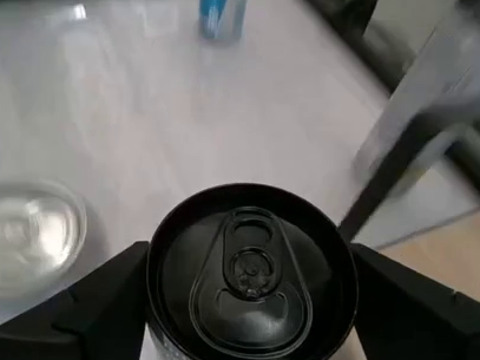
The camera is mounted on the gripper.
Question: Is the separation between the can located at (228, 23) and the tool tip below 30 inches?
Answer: Yes

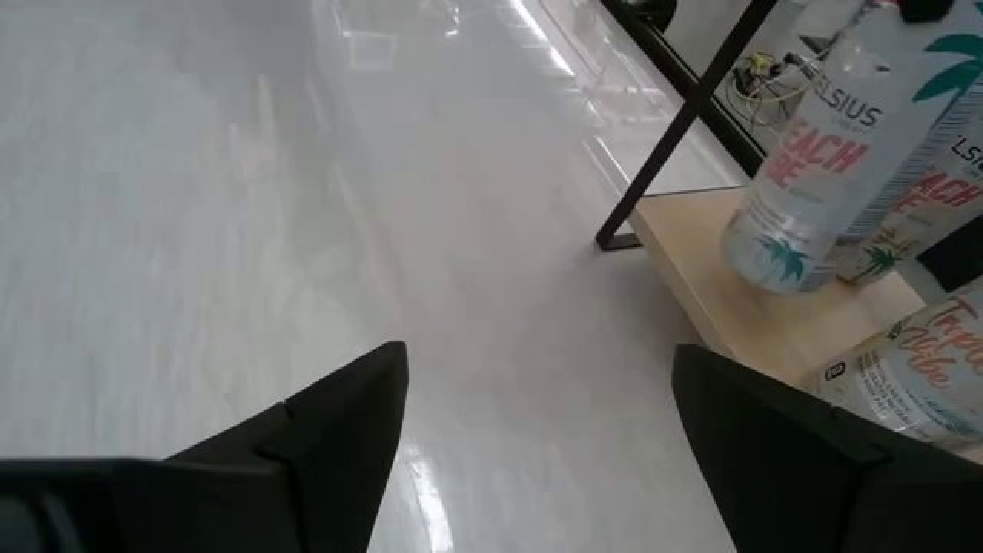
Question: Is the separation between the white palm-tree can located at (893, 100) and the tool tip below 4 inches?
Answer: No

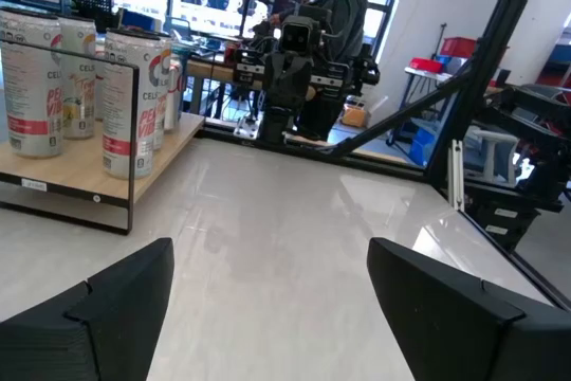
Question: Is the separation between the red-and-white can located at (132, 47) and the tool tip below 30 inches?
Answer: Yes

